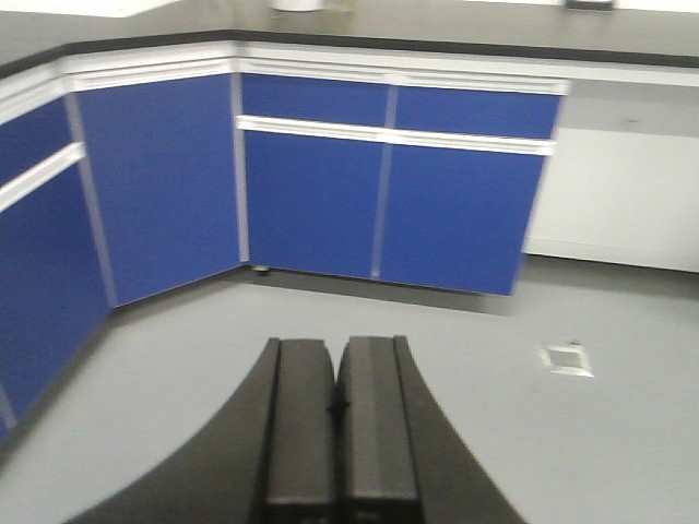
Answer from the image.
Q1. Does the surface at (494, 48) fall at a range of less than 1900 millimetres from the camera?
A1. yes

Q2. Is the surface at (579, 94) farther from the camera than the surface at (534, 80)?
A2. yes

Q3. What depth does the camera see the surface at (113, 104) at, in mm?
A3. around 1163 millimetres

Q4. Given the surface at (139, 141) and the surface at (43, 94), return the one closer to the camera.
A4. the surface at (43, 94)

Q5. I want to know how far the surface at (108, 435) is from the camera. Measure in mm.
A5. around 1131 millimetres

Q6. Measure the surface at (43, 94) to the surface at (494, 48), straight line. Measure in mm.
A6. around 922 millimetres

